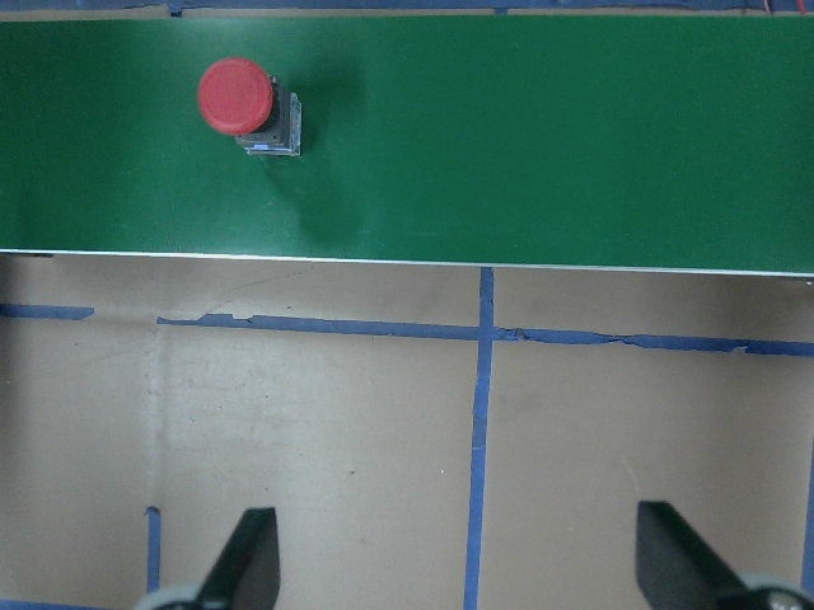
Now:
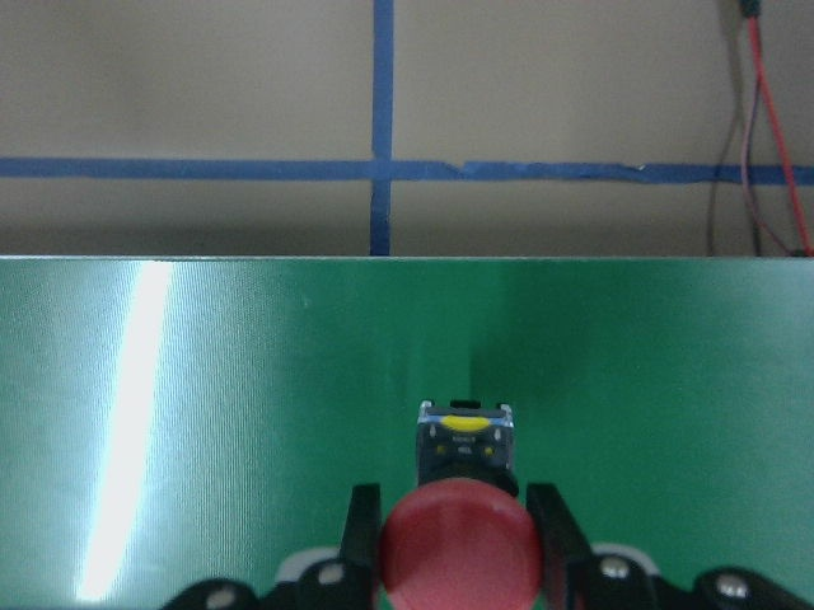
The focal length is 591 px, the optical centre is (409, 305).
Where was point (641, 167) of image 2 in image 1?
out of view
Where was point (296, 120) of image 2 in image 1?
out of view
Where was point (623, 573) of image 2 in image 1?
on the gripper
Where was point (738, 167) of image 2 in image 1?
out of view
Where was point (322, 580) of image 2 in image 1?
on the gripper
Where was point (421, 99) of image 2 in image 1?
out of view
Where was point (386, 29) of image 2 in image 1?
out of view
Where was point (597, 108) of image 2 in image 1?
out of view
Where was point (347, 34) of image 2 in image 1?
out of view
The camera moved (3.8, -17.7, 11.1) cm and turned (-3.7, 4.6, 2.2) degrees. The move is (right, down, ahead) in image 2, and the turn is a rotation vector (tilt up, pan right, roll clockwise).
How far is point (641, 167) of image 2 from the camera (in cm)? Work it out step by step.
Match in image 1: out of view, so can't triangulate
Depth: about 29.8 cm
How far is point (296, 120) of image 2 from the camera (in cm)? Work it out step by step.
Match in image 1: out of view, so can't triangulate
Depth: about 29.7 cm
